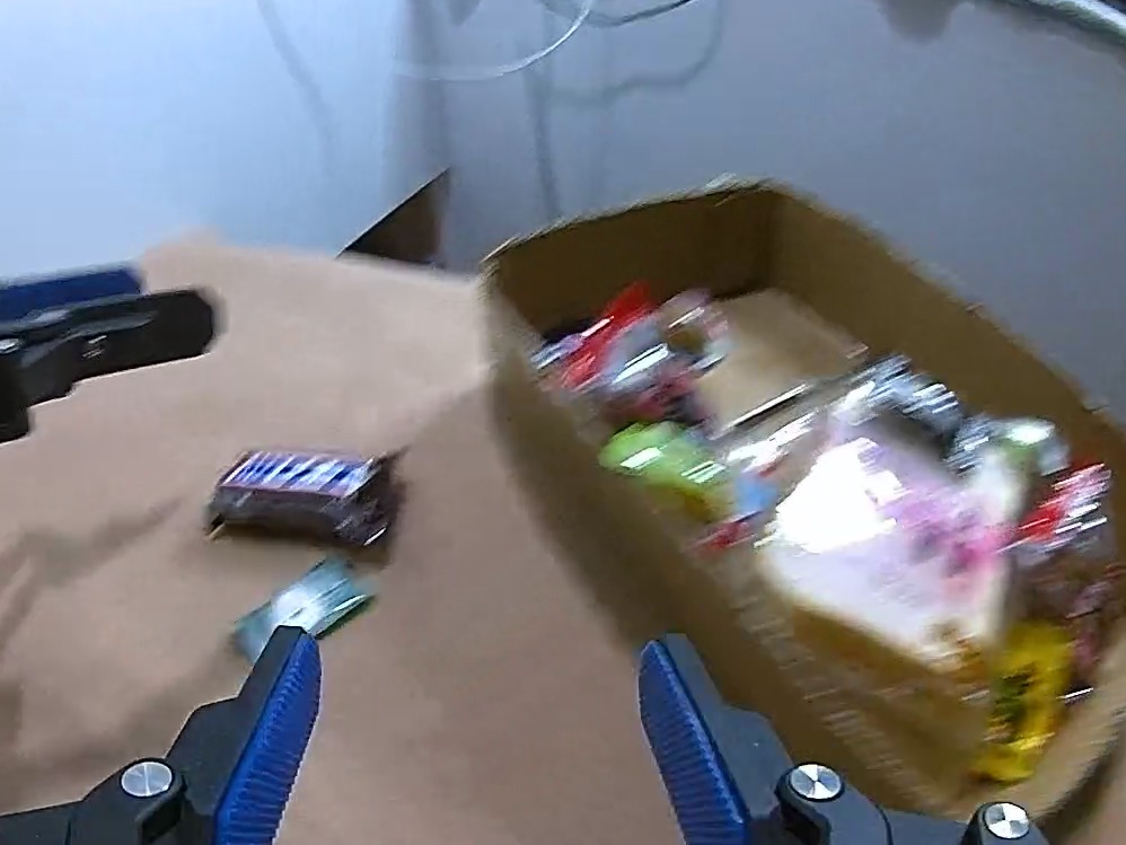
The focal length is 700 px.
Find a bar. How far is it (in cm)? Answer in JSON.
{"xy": [304, 493], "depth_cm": 24.5}
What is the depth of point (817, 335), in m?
0.298
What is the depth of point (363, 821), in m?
0.181
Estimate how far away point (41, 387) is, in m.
0.135
